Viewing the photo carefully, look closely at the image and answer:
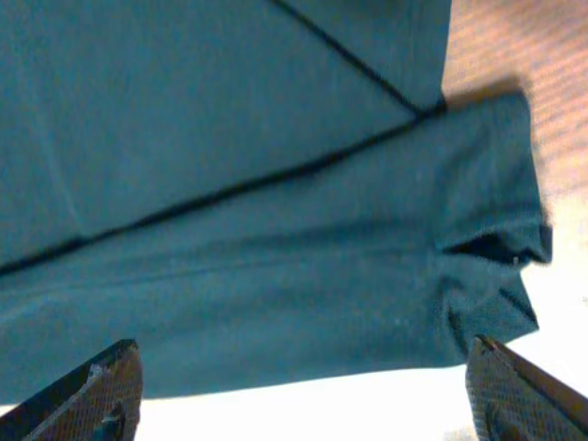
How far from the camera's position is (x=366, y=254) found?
245mm

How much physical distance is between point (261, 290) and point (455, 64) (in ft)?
0.55

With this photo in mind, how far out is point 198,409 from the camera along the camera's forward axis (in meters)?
0.31

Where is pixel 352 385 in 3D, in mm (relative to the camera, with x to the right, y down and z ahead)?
(36, 103, 272)

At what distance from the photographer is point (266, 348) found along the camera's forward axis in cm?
28.1

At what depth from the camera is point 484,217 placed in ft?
0.72

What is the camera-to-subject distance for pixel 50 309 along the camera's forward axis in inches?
12.46

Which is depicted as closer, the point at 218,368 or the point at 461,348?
the point at 461,348

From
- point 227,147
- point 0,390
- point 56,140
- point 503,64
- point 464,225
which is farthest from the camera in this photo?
point 0,390

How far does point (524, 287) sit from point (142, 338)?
9.72 inches

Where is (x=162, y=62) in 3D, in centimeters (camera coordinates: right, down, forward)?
(-7.6, -9.1, 24.9)

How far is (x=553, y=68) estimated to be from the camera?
19.6 centimetres

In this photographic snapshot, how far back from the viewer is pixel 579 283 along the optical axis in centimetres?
21.8

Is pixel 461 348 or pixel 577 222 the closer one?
pixel 577 222

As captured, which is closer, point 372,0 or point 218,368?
point 372,0

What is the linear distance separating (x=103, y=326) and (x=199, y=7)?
0.23 m

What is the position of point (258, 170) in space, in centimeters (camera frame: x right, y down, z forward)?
(-2.0, -2.9, 24.9)

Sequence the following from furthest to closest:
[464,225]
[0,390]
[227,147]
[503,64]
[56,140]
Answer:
[0,390]
[56,140]
[227,147]
[464,225]
[503,64]

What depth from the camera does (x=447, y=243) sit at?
9.00 inches

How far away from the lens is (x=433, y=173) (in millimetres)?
223

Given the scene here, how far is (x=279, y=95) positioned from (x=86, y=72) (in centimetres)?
12.5

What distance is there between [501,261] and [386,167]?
2.99 inches

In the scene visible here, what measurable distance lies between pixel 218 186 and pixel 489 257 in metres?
0.15
